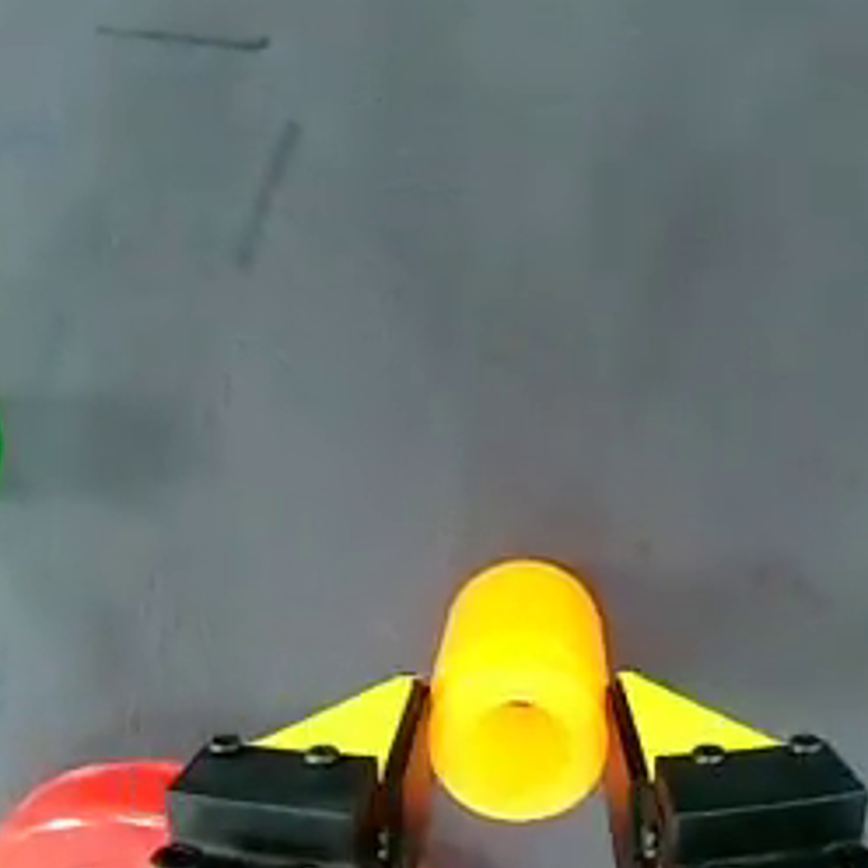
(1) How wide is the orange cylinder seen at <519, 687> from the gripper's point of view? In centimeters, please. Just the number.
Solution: 2.8
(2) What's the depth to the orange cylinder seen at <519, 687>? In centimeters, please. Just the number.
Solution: 11.1
